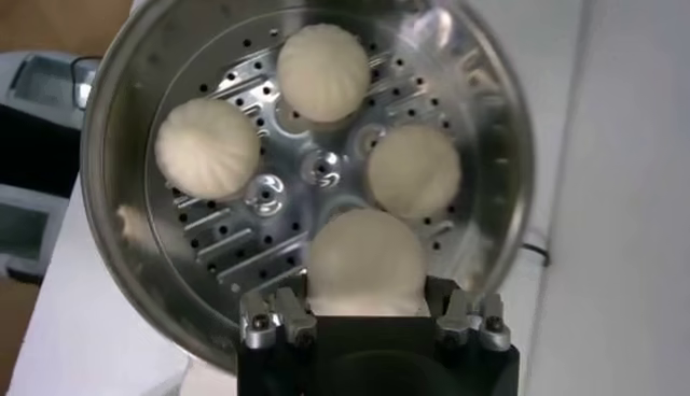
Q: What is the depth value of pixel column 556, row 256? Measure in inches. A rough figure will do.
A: 18
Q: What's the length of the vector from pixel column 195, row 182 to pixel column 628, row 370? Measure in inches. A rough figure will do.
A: 16
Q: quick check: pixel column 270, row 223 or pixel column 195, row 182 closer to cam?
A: pixel column 195, row 182
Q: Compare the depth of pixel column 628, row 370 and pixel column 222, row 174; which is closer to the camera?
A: pixel column 222, row 174
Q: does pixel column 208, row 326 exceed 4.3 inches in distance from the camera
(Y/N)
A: Y
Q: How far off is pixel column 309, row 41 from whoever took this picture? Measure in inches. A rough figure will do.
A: 11
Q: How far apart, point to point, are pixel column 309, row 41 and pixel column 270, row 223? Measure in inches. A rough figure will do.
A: 6
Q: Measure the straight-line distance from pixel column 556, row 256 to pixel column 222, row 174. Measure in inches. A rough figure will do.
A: 17
